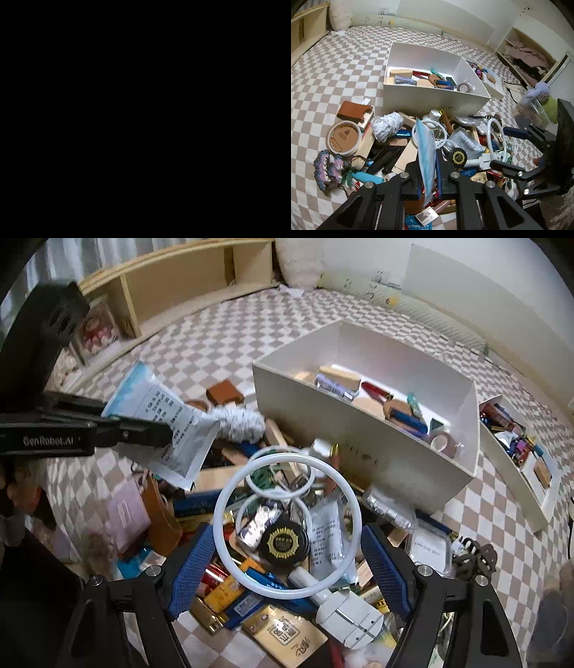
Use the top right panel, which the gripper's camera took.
<question>how far is the open white rectangular box near (422,101) from the round brown-topped tin near (342,138) in real life
Report lengths in centimeters.</question>
<answer>20.3</answer>
<question>depth from camera for the open white rectangular box near (422,101)
Report lengths in centimeters.</question>
<answer>26.6</answer>
<question>How much farther away does the brown-and-white checked cloth near (336,70) sit than the round brown-topped tin near (342,138)? Report lengths in centimeters.</question>
<answer>12.0</answer>
